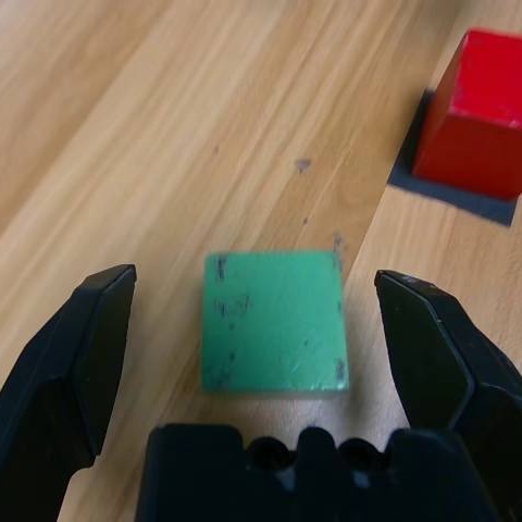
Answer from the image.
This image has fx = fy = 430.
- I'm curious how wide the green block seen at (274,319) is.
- Just about 39 mm.
